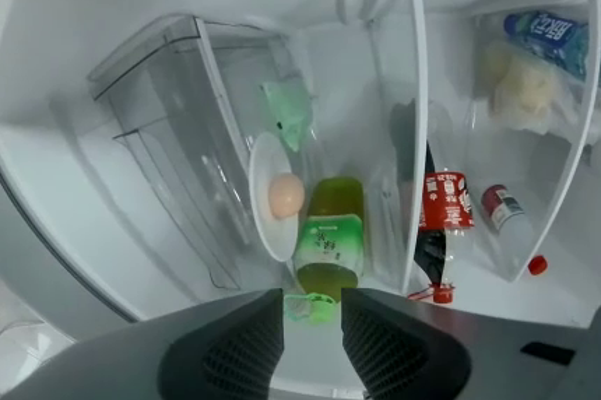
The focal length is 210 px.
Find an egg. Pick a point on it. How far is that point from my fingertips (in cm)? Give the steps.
Where the fingertips would meet: at (331, 286), depth ≈ 11.0 cm
Egg: at (284, 197), depth ≈ 23.1 cm
Ahead = object depth - fingertip depth = 23.1 - 11.0 = 12.1 cm
Right of the fingertips ≈ -4.4 cm
Down from the fingertips ≈ -4.5 cm
Straight-line distance = sqrt(ahead^2 + right^2 + down^2) = sqrt(12.1^2 + (-4.4)^2 + (-4.5)^2) = 13.6 cm
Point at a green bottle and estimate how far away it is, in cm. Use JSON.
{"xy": [329, 237], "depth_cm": 32.0}
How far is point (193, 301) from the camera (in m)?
0.282
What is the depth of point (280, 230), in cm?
25.0
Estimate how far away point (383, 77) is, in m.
0.391
